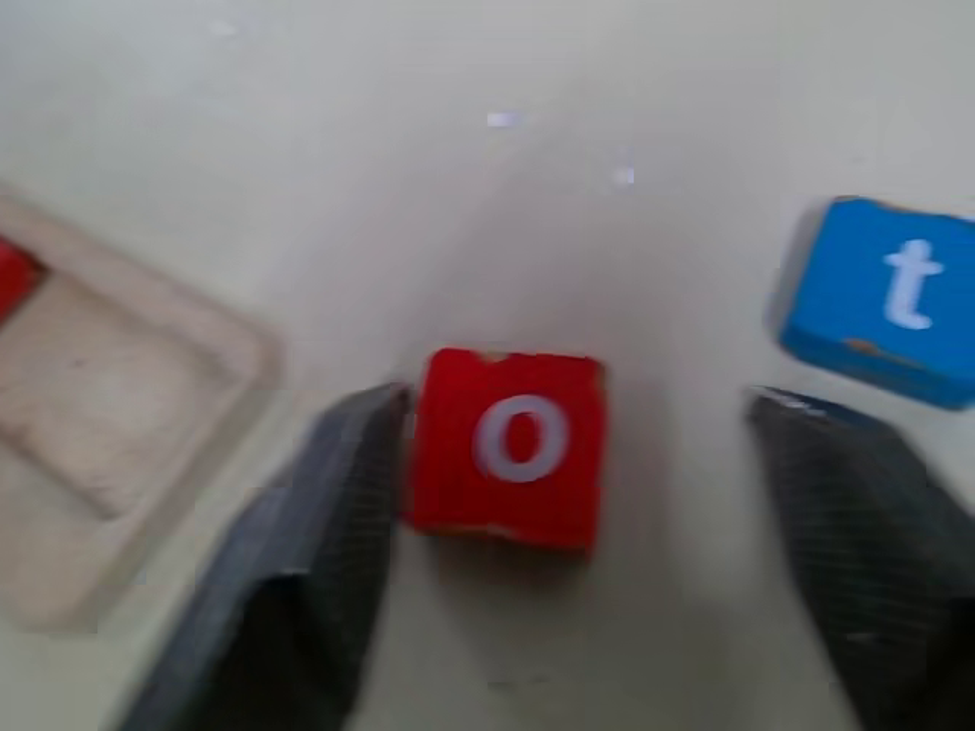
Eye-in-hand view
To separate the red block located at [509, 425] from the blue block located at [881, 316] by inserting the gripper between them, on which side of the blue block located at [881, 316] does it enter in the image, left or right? left
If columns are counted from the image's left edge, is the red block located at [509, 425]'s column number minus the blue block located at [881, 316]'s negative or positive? negative
